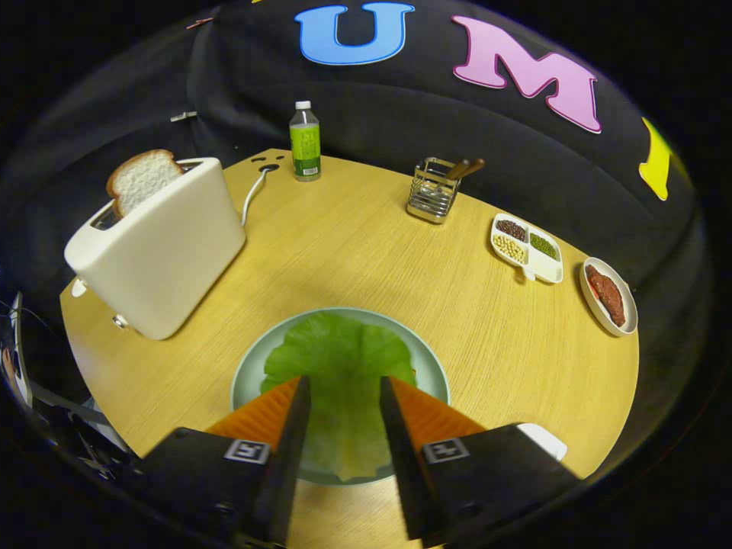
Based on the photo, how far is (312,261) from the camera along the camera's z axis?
345 millimetres

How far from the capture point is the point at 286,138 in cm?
64.6

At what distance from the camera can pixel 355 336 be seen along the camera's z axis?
0.756 ft

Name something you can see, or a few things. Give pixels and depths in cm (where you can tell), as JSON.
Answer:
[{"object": "green-labelled bottle", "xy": [305, 142], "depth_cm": 42.6}, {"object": "pale round plate", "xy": [247, 374], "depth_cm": 19.5}, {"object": "wire utensil holder", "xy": [434, 190]}, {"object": "round wooden table", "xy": [373, 252], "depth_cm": 36.7}, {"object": "green lettuce leaf", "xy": [339, 366]}, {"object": "cream toaster", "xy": [159, 248], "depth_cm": 18.5}]

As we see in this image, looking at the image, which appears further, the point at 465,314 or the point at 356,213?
the point at 356,213

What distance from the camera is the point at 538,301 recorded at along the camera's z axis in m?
0.32

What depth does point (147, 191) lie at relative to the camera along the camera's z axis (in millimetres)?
169

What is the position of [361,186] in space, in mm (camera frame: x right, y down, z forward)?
(-7, -220, 513)

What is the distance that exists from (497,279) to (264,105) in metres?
0.82

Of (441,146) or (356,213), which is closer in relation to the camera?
(356,213)

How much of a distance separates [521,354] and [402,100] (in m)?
0.60

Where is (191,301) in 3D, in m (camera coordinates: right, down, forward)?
(-0.213, 0.036, 0.252)

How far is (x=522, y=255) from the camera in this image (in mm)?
365

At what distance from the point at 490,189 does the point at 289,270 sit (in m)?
0.50

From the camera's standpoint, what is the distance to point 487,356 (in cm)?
25.6

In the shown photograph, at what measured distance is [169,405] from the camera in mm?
173

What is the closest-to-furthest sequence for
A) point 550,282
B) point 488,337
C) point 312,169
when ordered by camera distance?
point 488,337, point 550,282, point 312,169

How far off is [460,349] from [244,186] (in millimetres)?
562
